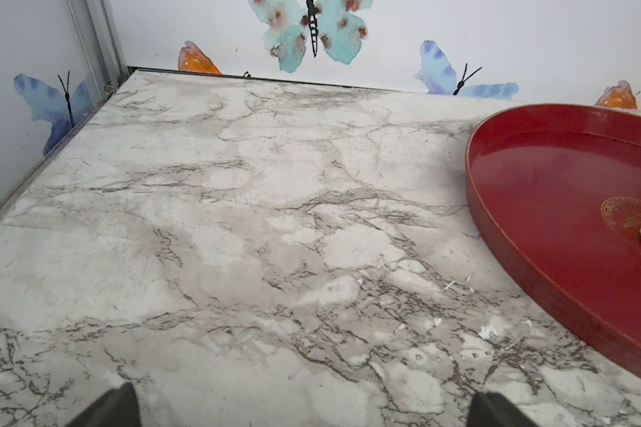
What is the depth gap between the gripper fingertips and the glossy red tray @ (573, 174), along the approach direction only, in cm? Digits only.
24.8
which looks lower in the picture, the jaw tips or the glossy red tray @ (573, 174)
the jaw tips
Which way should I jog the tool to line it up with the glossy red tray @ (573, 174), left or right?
right
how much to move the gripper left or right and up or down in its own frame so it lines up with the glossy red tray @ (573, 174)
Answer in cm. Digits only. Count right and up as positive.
(25.5, -3.8)
